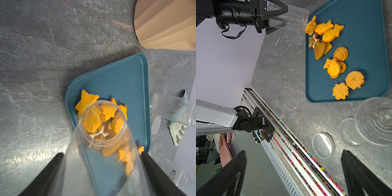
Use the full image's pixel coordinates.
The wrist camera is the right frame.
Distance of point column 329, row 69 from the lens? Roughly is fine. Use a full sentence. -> In this image, the depth of point column 329, row 69 is roughly 31 centimeters.
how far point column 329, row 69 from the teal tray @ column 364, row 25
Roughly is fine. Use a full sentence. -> The direct distance between point column 329, row 69 and the teal tray @ column 364, row 25 works out to 13 centimeters.
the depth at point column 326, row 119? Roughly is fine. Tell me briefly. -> Point column 326, row 119 is at a depth of 33 centimeters.
